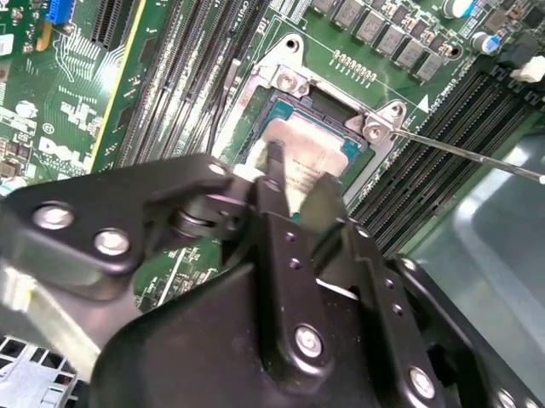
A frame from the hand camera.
Nearer to camera: pixel (438, 74), or pixel (405, 229)?
A. pixel (405, 229) B. pixel (438, 74)
Answer:
B.
distance from pixel (405, 229) to pixel (512, 19)?
A. 24 mm B. 226 mm C. 50 mm D. 106 mm
Answer:
D.
As seen in the photo, which lies farther from the camera: pixel (106, 327) or pixel (475, 52)?
A. pixel (106, 327) B. pixel (475, 52)
Answer:
B.
Kindly provide the distance between pixel (507, 127) and pixel (285, 130).
A. 65 mm B. 103 mm C. 41 mm
Answer:
B.
I'd like the distance from the camera to pixel (285, 130).
A. 151 mm B. 90 mm
Answer:
A.
What distance is pixel (507, 127) from the camera at?
A. 225 mm B. 154 mm
Answer:
B.
i need the depth for pixel (512, 19)
A. 507 mm B. 135 mm C. 261 mm
Answer:
B.
